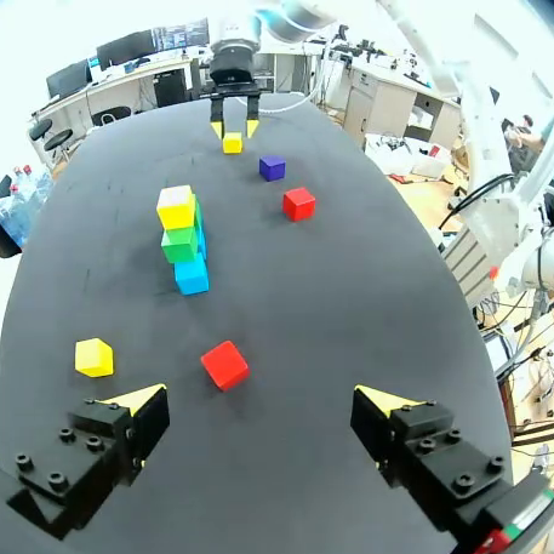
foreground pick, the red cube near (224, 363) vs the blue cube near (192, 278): the red cube
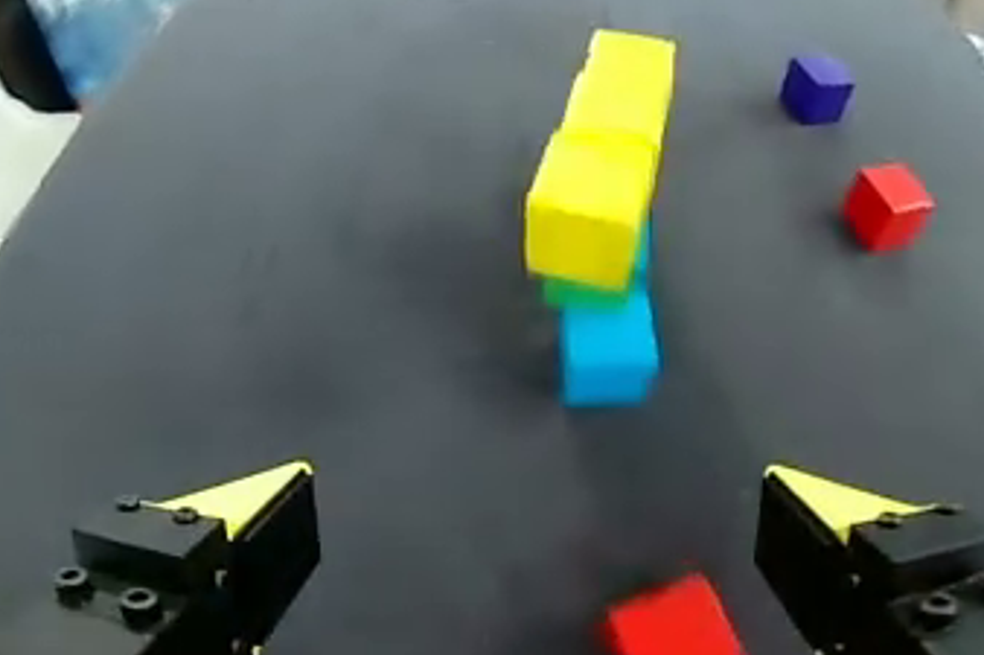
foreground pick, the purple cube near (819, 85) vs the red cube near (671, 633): the red cube
